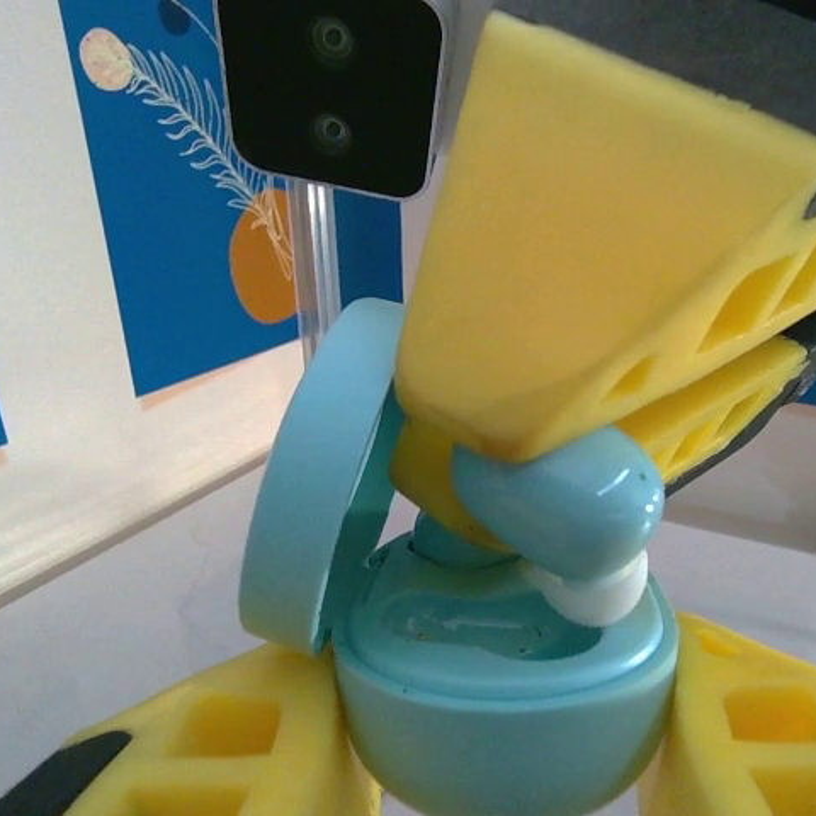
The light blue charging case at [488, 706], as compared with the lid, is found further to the right in the image.
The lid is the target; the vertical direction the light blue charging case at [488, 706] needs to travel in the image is up.
